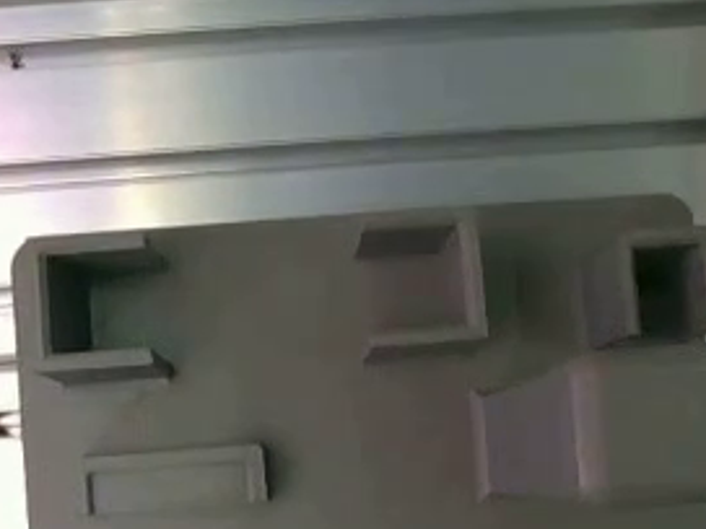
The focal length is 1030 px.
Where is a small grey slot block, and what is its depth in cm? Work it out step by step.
Location: (190, 478)
Edge pixels: (84, 488), (265, 473)
Apparent size = sqrt((265 - 84)**2 + (488 - 473)**2) = 182 px
Actual size ~ 5.5 cm
Distance = focal length * actual size / apparent size = 1030 * 5.5 / 182 = 31.1 cm
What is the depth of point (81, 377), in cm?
30.2
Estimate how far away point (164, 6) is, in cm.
33.5
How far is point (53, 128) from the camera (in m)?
0.332
